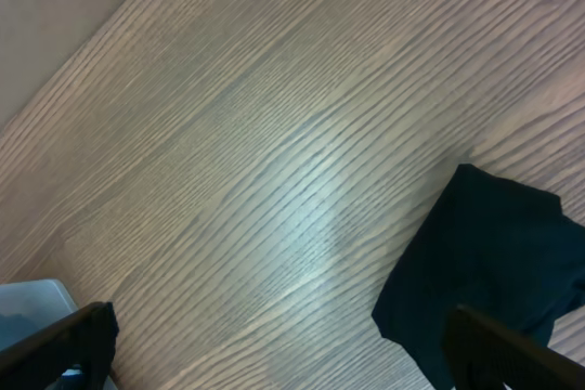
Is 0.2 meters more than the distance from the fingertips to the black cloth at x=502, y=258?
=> no
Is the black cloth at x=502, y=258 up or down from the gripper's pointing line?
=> down
